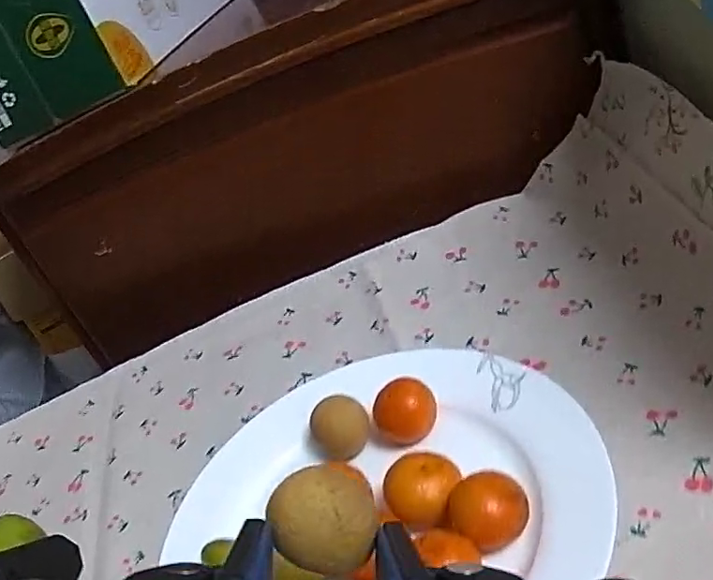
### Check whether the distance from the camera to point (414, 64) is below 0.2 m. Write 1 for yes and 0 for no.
0

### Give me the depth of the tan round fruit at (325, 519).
0.141 m.

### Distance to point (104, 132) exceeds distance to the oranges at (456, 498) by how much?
0.171 m.

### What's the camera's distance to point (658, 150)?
0.339 m.

